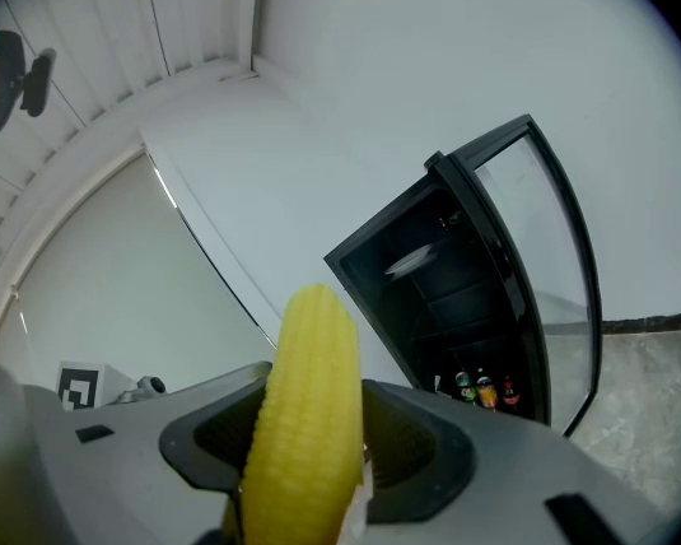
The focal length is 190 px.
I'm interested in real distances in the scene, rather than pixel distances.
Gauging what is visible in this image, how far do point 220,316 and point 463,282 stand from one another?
45.88 inches

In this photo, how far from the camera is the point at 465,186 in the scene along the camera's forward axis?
268 mm

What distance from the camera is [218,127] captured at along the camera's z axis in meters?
0.895

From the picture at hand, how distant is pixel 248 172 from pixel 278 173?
158 mm

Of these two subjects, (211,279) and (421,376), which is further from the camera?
(211,279)

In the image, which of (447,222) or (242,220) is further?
(242,220)

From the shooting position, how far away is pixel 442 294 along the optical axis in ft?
2.349

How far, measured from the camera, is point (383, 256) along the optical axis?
2.233ft

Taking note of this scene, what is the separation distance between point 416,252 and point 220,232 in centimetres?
85.2

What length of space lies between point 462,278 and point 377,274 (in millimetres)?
332

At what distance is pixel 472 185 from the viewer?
0.842 feet

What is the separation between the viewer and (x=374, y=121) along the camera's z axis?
2.815 feet

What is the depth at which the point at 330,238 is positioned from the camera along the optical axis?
96.9 cm

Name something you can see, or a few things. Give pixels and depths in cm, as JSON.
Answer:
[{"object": "corn", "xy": [306, 436], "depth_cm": 5.7}]

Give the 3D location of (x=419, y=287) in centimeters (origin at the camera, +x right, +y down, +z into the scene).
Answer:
(31.8, 5.6, 75.2)

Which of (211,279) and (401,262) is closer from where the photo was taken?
(401,262)

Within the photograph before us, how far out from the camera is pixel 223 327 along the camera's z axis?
3.011 feet

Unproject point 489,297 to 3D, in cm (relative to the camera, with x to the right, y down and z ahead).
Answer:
(55.0, 8.2, 62.1)
